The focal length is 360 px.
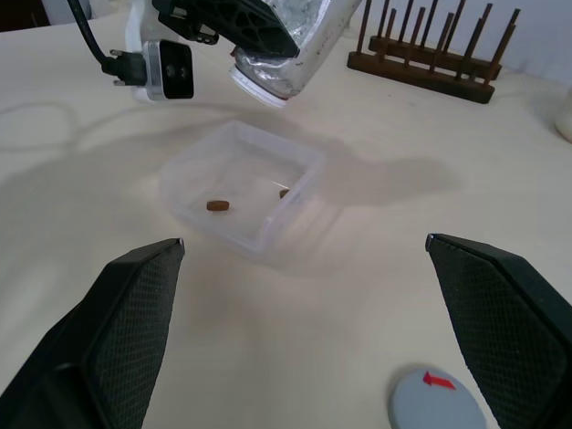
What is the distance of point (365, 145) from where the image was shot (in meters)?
0.379

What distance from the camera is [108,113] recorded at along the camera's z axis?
0.395 meters

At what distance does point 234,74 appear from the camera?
249 millimetres

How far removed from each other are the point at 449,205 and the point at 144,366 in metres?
0.301

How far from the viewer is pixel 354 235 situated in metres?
0.285

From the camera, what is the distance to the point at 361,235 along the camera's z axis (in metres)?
0.285

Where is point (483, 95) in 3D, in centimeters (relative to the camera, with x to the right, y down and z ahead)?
(25.5, -15.4, 47.1)

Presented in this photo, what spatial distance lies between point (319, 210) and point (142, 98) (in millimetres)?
159

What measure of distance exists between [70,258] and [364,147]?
28.1cm

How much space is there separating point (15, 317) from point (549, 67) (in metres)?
0.701

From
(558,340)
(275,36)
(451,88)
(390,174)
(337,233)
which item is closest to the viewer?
(558,340)

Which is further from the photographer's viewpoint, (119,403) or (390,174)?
(390,174)

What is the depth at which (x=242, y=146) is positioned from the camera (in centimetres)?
35.8

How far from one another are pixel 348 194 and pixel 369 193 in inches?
0.73

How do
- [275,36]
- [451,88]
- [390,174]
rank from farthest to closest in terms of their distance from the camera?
[451,88] → [390,174] → [275,36]

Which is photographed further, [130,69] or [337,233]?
[337,233]

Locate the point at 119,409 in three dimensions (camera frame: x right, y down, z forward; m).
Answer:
(-0.029, 0.034, 0.062)

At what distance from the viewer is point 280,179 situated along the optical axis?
32.6 centimetres

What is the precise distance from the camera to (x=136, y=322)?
0.230ft

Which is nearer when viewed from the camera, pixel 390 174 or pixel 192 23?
pixel 192 23

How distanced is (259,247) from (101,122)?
0.242 meters

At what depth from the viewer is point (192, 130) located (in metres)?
0.378

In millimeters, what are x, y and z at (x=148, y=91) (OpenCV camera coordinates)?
(-95, -85, 251)
